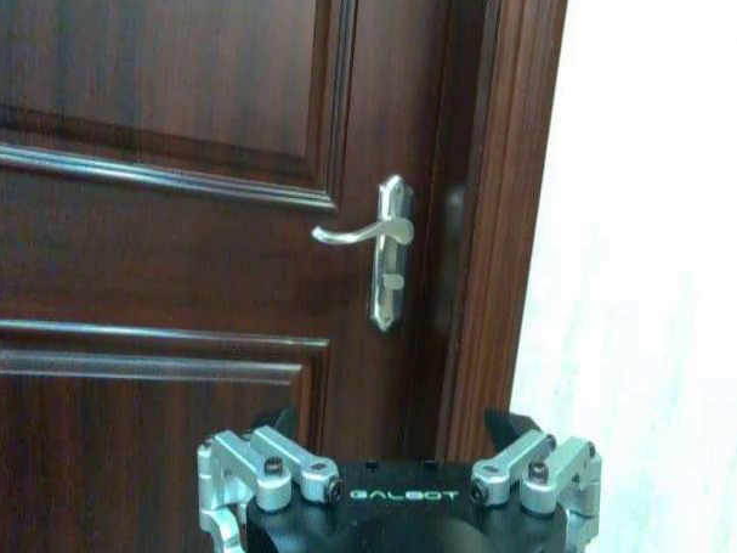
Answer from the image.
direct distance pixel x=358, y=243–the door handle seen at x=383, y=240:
3 cm
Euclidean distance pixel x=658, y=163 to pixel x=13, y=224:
74 cm
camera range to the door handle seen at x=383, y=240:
50 cm
